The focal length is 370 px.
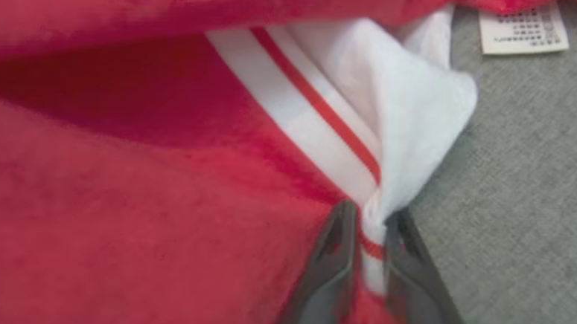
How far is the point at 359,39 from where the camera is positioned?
92 mm

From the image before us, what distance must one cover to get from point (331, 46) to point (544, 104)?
66 millimetres

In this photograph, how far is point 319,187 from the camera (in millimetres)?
97

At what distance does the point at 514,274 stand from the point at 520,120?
0.046 meters

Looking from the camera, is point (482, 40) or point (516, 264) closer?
point (516, 264)

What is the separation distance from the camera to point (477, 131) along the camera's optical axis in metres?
0.102

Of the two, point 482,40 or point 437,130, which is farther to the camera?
point 482,40

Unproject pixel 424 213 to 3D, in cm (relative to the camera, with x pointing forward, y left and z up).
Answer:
(9.8, -3.8, -1.5)

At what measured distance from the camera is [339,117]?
10.0cm

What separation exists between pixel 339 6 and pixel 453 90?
0.115 ft

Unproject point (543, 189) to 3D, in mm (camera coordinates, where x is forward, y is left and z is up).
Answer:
(90, -70, -7)

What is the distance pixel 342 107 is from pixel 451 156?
36mm

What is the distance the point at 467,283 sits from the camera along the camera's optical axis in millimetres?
88

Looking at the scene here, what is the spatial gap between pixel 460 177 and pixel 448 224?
0.015m

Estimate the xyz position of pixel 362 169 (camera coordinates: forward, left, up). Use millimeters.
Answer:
(95, -20, -2)

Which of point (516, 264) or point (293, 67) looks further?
point (293, 67)

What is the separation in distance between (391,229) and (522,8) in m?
0.085

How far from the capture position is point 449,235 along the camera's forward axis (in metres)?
0.094

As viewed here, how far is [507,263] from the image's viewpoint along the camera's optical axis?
0.284 feet

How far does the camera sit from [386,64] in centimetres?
8.6

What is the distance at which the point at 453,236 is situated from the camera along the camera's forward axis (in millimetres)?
93
